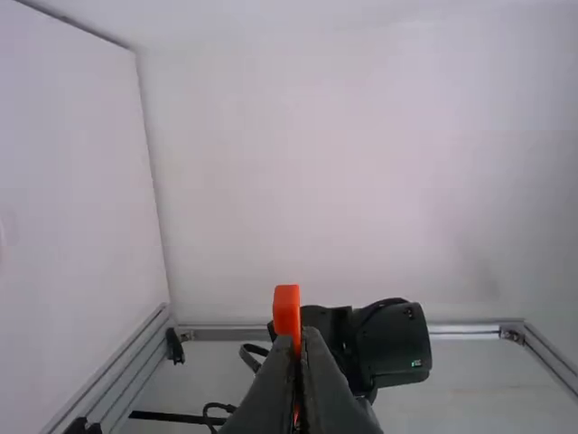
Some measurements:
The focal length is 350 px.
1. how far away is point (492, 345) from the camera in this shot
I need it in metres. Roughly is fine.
0.96
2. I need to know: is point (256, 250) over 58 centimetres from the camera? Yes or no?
yes
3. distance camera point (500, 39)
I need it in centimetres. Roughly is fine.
81
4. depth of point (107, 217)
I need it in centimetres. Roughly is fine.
76
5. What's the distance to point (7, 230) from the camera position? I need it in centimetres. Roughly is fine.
52
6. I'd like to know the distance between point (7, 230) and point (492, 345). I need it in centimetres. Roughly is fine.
111
